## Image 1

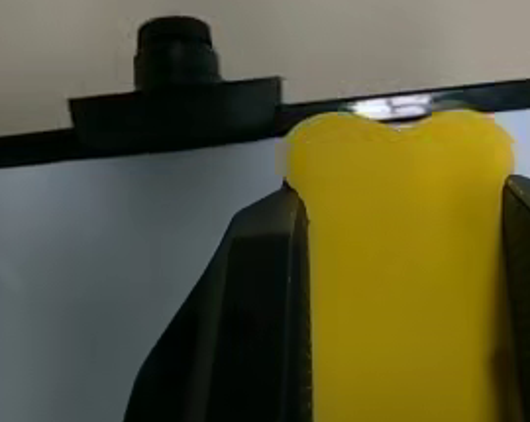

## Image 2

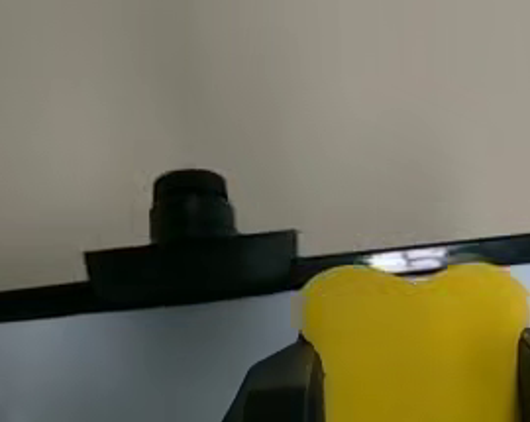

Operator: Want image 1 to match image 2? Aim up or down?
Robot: up
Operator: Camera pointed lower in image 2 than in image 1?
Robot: no
